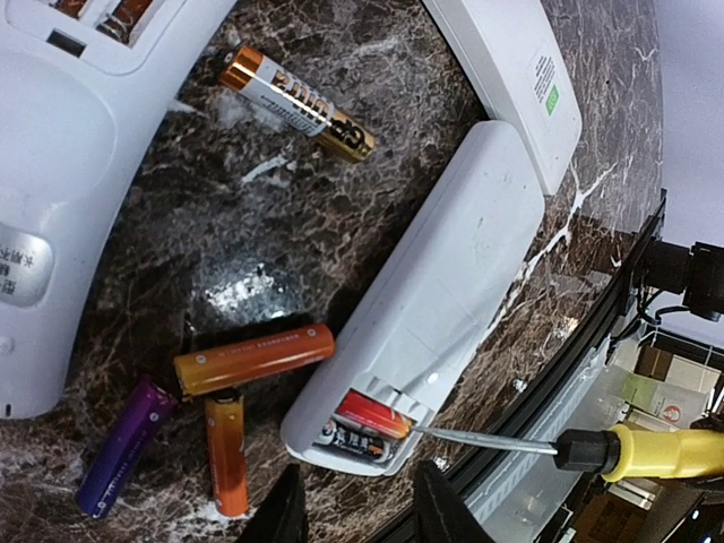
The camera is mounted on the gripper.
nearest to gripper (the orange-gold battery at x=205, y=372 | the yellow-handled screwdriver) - The orange-gold battery
